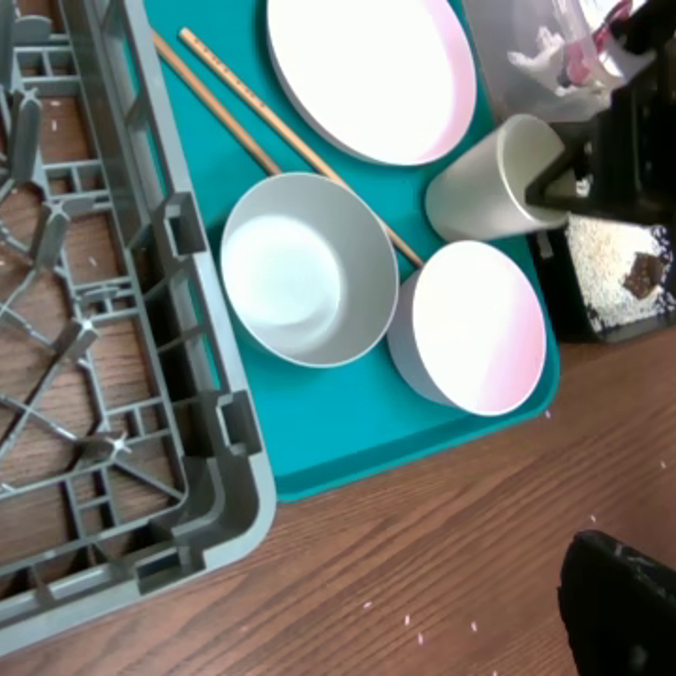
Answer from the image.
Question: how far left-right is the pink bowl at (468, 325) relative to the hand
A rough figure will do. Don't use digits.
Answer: Fifteen centimetres right.

